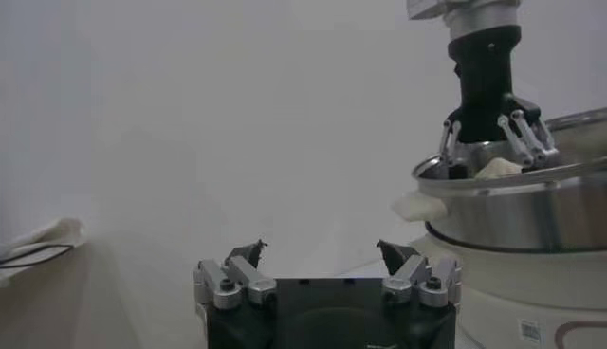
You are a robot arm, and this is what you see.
What's the z-distance of pixel (172, 213) from the camera? A rough figure will do. 633mm
If I'm looking through this camera, how far away is pixel (449, 69)? A rough figure will do. 660mm
how far is it pixel (5, 231) to pixel (449, 69)
A rough figure will do. 954mm
What is the Euclidean distance between pixel (101, 106) and pixel (221, 82)? A rough figure will do. 233mm
How far does the camera sit from pixel (5, 231)? A rough figure will do. 603mm
how far apart pixel (189, 99) and pixel (172, 213)
A rough figure will do. 233mm
Find the distance between pixel (101, 106) and the camera. A rough figure will do. 592mm
